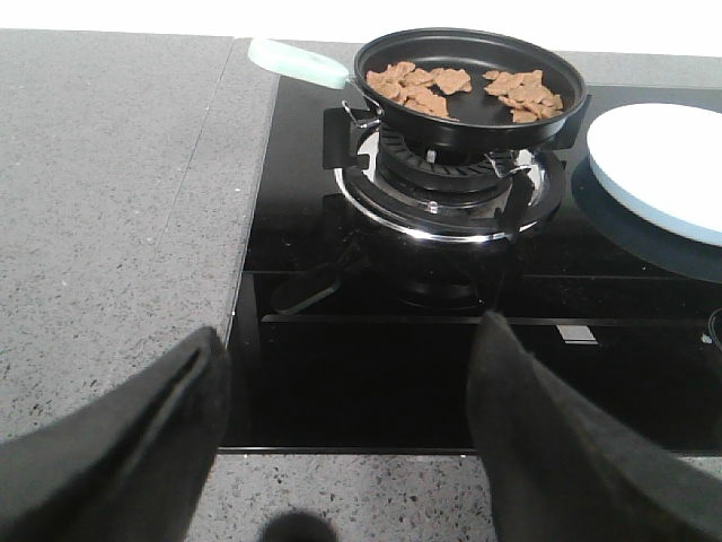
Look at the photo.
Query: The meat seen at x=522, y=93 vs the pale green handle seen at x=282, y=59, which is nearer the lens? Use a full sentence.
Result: Weighing the meat seen at x=522, y=93 against the pale green handle seen at x=282, y=59 for camera distance, the nearer is the pale green handle.
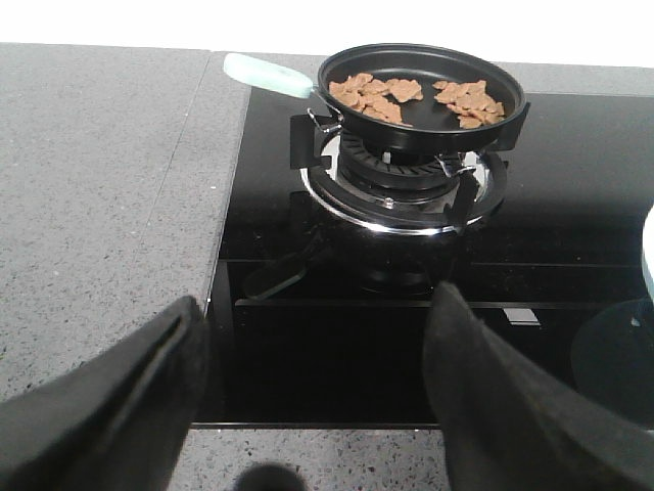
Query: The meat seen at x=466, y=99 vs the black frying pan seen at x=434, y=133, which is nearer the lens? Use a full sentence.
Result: Weighing the meat seen at x=466, y=99 against the black frying pan seen at x=434, y=133 for camera distance, the nearer is the black frying pan.
